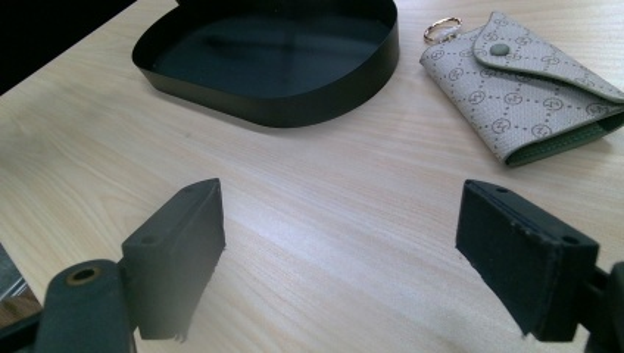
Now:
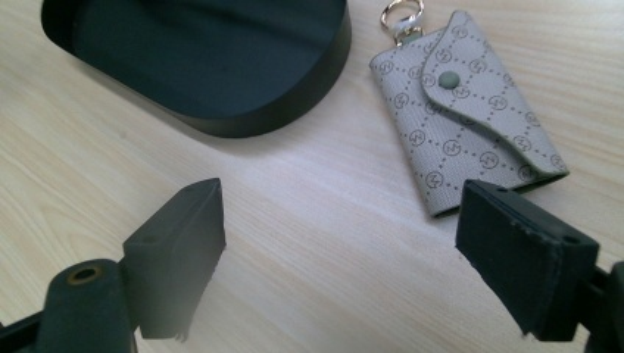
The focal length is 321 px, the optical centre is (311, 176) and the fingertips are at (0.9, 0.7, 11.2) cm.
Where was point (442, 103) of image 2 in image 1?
[497, 64]
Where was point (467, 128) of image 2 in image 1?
[524, 84]
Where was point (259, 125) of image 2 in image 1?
[317, 111]
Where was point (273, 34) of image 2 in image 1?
[328, 54]
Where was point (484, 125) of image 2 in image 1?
[543, 75]
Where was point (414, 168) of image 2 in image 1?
[476, 125]
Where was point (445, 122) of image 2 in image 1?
[502, 81]
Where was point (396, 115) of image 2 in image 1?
[452, 86]
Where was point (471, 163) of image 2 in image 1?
[536, 108]
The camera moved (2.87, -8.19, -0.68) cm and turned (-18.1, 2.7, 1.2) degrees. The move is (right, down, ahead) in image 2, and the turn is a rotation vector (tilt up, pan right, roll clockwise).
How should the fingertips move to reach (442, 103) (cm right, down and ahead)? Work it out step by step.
Same point in image 1: (497, 64)
Lens distortion: small
Corrected for the turn = (497, 64) rotated by (18.1, -2.7, -1.2) degrees = (505, -68)
Parallax in y = -68 - 103 = -171 px
Pixels from centre = -68 - 176 = -244 px
Depth = (focal length · move down - pixels from centre · move ahead) / parallax = (321 · (-8.19) - (-244) · (-0.68)) / (-171) = (-2628.99 - 165.92) / (-171) = -2794.91 / (-171) = 16.3 cm
Right of the camera = (x - centre x) · depth / focal length = (442 - 311) · 16.3 / 321 = 6.7 cm
Down from the camera = (y - centre y) · depth / focal length = (103 - 176) · 16.3 / 321 = -3.7 cm
Offset = (right, down, depth) - fingertips = (6.7, -3.7, 16.3) - (0.9, 0.7, 11.2) = (5.8, -4.4, 5.1) cm
Is that point where the fingertips would close? no
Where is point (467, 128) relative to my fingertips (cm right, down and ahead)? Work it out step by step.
Same point in image 1: (524, 84)
Lens distortion: small
Corrected for the turn = (524, 84) rotated by (18.1, -2.7, -1.2) degrees = (531, -41)
Parallax in y = -41 - 128 = -169 px
Pixels from centre = -41 - 176 = -217 px
Depth = (focal length · move down - pixels from centre · move ahead) / parallax = (321 · (-8.19) - (-217) · (-0.68)) / (-169) = (-2628.99 - 147.56) / (-169) = -2776.55 / (-169) = 16.4 cm
Right of the camera = (x - centre x) · depth / focal length = (467 - 311) · 16.4 / 321 = 8.0 cm
Down from the camera = (y - centre y) · depth / focal length = (128 - 176) · 16.4 / 321 = -2.5 cm
Offset = (right, down, depth) - fingertips = (8.0, -2.5, 16.4) - (0.9, 0.7, 11.2) = (7.1, -3.2, 5.2) cm
Is that point where the fingertips would close? no
